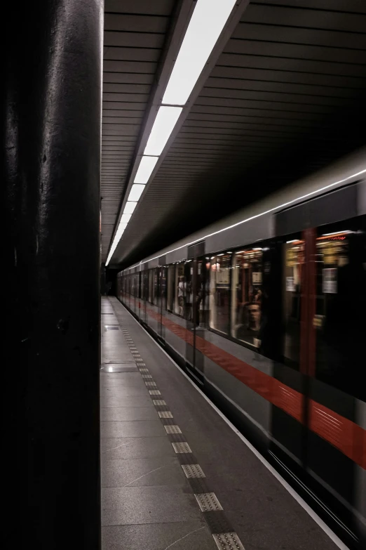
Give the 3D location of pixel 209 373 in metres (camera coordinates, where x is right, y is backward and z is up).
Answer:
(0.36, -6.55, -1.34)

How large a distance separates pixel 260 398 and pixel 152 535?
1.85m

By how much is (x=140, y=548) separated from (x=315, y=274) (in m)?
2.07

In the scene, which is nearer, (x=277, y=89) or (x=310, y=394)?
(x=310, y=394)

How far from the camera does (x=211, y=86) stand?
4434 millimetres

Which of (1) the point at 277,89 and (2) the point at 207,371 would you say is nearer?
(1) the point at 277,89

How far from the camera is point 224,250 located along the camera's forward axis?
586cm

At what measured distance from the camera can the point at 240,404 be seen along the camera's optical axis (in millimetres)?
5082

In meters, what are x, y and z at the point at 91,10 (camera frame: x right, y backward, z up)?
(-0.22, -1.13, 0.62)

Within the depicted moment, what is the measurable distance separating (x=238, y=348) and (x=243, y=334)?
259 mm

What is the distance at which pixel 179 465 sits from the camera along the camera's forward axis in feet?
13.2

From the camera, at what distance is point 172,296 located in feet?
33.4

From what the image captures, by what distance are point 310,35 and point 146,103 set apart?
1958 millimetres

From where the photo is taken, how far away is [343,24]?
3.30m

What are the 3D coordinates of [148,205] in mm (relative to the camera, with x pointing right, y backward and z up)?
(-801, -11312, 1634)

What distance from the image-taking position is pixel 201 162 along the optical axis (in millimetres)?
7395

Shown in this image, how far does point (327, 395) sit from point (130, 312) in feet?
72.0

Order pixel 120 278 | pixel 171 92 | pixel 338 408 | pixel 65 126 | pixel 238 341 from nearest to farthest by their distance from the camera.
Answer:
pixel 65 126 → pixel 338 408 → pixel 171 92 → pixel 238 341 → pixel 120 278

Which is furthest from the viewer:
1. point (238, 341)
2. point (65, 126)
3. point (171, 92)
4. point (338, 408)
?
point (238, 341)

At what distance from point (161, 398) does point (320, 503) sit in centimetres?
330

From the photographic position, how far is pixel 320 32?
3.42 meters

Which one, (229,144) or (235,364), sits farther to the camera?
(229,144)

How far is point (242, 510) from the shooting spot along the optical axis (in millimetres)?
3279
